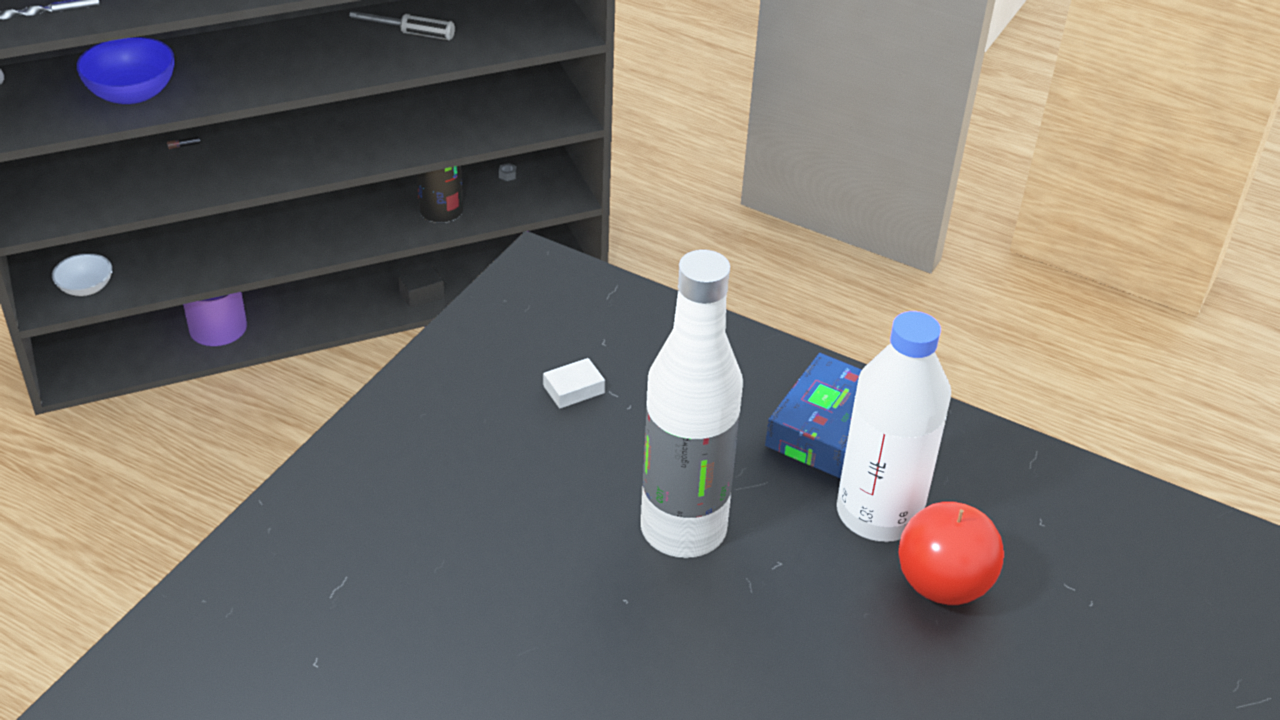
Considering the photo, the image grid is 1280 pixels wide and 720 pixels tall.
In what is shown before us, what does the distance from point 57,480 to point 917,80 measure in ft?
4.52

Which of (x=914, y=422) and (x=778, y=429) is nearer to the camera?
(x=914, y=422)

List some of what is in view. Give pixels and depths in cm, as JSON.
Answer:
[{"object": "box", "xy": [817, 415], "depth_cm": 114.1}]

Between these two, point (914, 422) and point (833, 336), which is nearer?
point (914, 422)

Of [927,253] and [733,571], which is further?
[927,253]

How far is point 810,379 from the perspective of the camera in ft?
3.83

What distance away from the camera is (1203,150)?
7.743ft

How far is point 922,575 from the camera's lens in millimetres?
1024

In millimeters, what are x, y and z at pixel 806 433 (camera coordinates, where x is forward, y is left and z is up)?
(1127, -119, -52)

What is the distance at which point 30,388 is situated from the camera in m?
2.25

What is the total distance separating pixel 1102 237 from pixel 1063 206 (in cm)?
8.0

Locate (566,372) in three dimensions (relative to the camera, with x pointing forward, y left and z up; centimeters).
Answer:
(118.6, 5.5, -0.9)

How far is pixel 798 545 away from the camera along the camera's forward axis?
3.566 ft

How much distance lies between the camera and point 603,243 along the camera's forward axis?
97.89 inches

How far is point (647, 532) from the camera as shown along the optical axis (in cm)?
108.0

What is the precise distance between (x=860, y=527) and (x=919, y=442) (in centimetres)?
9.3

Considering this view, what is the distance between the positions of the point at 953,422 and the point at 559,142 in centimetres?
125.1

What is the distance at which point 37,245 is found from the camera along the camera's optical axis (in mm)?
2108
